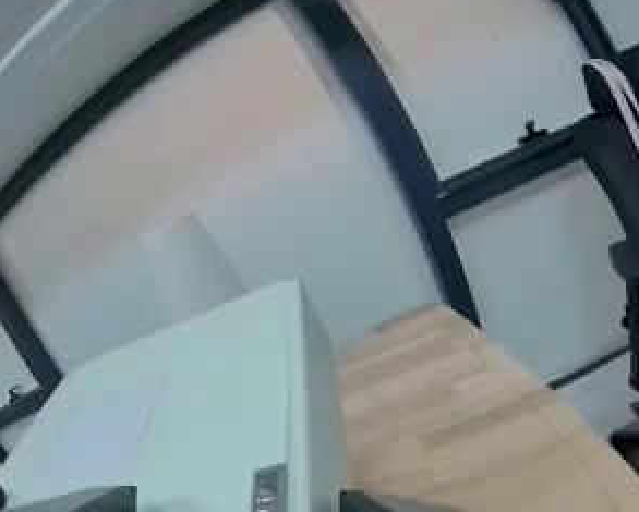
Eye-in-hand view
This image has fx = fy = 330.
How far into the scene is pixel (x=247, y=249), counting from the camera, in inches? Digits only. 41.3
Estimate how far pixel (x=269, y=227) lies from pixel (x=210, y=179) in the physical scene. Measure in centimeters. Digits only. 24.5
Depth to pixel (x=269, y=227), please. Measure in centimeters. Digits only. 104.1
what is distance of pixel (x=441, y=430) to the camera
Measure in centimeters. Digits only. 34.1
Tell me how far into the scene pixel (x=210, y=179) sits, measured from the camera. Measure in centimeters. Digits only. 102.8
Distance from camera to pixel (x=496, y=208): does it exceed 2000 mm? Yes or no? No.
